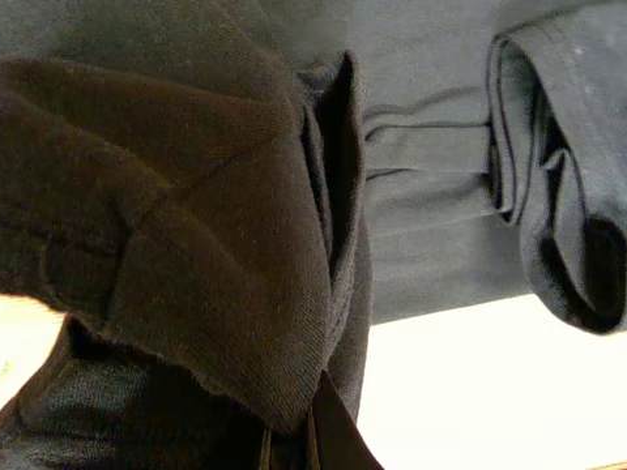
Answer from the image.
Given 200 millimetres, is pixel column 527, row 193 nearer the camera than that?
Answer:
No
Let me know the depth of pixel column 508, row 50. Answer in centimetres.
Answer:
About 21.7 centimetres
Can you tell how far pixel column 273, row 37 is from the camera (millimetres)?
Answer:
About 201 millimetres
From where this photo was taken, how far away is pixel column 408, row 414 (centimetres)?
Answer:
About 31.6 centimetres
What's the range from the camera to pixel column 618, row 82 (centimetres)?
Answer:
About 22.3 centimetres
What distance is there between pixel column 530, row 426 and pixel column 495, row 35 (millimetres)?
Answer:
About 290 millimetres
